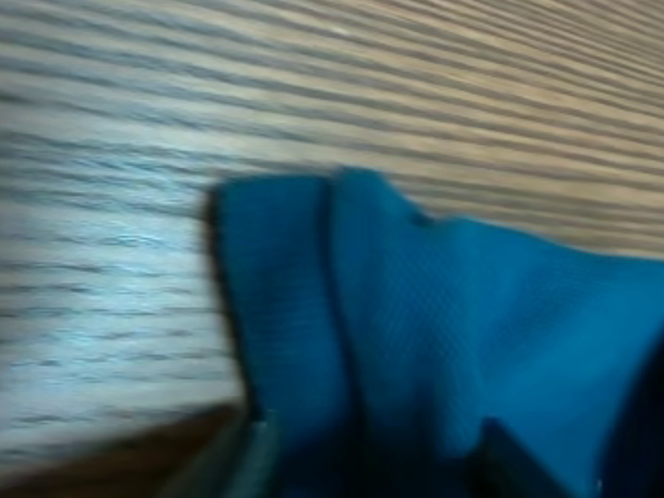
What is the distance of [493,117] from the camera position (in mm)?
132

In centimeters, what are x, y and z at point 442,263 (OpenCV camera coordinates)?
(1.8, 0.2, 9.8)

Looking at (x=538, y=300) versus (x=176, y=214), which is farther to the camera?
(x=538, y=300)

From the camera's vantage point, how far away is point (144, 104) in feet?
0.313

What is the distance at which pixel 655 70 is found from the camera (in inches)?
6.49

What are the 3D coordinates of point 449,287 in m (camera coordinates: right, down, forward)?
(0.019, 0.006, 0.097)

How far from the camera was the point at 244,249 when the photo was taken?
98 millimetres

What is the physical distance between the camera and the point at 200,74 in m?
0.100

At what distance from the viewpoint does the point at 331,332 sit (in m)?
0.098

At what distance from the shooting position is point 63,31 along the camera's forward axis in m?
0.090

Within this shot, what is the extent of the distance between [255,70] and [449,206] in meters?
0.048

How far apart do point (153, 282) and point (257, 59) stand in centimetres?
4.1

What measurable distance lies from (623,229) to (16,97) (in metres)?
0.139

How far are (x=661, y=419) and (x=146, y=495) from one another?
110mm

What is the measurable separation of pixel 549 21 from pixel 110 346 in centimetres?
12.0

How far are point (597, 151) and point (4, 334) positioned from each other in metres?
0.134

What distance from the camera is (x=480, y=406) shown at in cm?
9.5

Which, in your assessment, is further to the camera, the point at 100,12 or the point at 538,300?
the point at 538,300

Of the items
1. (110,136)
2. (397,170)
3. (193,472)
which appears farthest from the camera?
(397,170)

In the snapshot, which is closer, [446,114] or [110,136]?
[110,136]

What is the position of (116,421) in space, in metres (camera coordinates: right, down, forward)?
(-0.031, 0.025, 0.093)

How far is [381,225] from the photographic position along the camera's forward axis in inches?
3.87

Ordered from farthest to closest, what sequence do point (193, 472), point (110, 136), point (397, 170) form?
1. point (397, 170)
2. point (110, 136)
3. point (193, 472)
